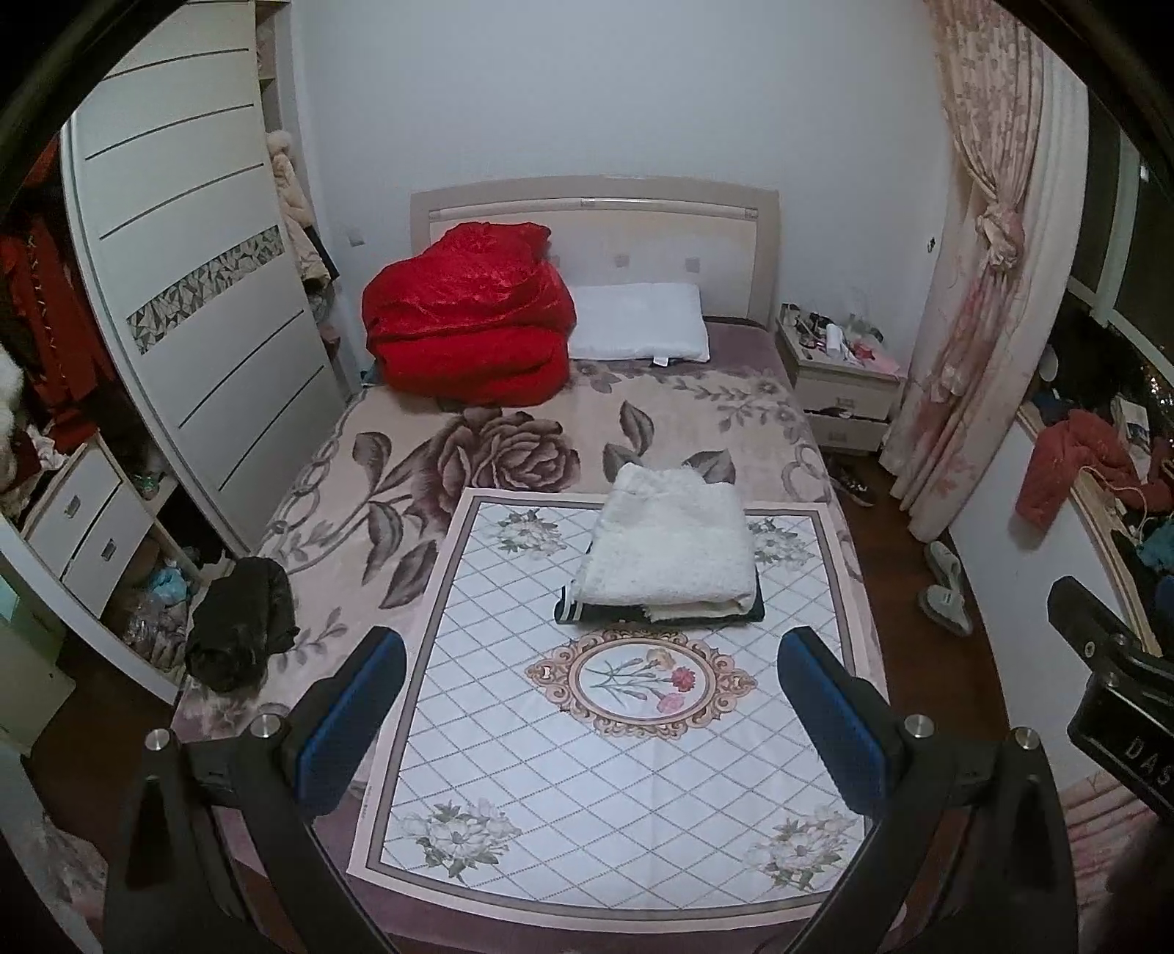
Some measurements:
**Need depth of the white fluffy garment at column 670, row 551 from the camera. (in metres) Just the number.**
0.704

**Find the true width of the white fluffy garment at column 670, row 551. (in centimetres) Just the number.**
26.9

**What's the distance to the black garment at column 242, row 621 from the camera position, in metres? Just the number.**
0.668

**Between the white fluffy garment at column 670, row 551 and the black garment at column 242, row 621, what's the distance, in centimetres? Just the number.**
82.5

